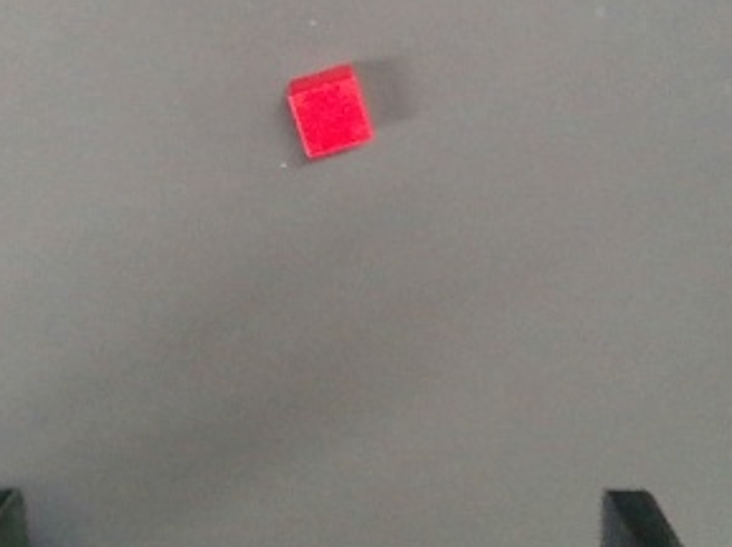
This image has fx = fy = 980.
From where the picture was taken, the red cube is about 20 inches away.
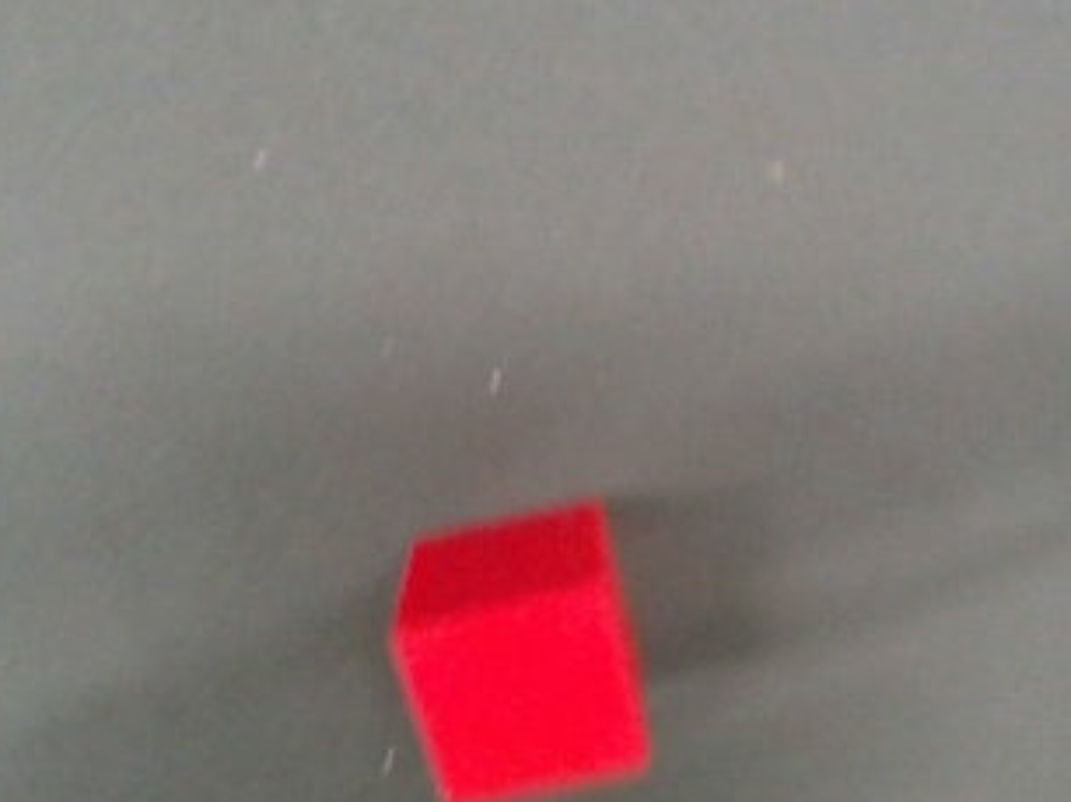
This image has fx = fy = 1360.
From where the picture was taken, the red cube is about 8 inches away.
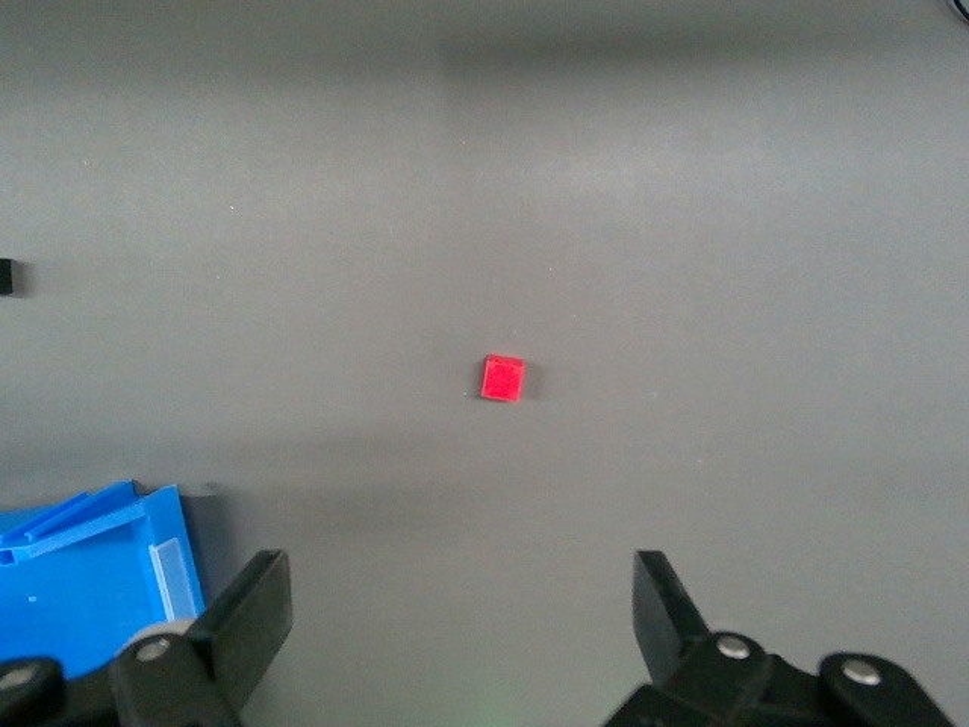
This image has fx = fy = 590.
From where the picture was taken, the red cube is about 22 inches away.
